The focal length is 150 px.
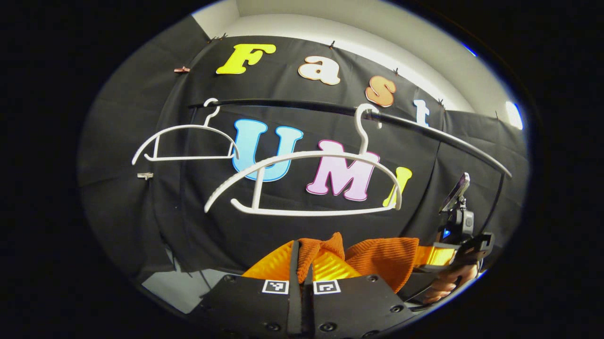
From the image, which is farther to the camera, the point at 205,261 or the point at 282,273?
the point at 205,261

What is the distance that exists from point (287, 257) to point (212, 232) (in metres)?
0.91

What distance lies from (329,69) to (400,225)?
121.1 centimetres

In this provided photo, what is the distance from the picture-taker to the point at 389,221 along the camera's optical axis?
80.4 centimetres

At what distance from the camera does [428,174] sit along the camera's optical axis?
76.6cm

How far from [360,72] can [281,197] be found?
3.101 ft

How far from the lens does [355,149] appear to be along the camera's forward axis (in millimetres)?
736

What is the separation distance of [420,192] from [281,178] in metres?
0.92

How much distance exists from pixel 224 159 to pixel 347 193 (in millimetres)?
651

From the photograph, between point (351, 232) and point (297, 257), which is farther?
point (351, 232)

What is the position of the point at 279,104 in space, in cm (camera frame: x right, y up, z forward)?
(-3.9, 13.5, 23.4)

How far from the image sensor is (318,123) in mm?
707

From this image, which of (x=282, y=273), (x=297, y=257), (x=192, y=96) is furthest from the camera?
(x=192, y=96)

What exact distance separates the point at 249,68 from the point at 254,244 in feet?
3.80

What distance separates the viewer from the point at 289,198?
0.76 metres

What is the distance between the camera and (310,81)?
0.66 m

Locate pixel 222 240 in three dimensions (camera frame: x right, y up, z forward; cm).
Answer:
(-50.3, -48.7, 76.7)

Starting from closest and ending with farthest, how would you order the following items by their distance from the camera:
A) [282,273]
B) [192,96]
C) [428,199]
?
[282,273]
[192,96]
[428,199]

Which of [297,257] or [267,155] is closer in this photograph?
[297,257]

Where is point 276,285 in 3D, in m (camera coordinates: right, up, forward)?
(-0.013, -0.066, 0.057)

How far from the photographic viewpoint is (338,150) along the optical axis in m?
0.73

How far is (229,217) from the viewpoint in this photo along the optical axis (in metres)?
0.73

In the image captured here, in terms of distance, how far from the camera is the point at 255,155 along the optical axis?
2.291ft
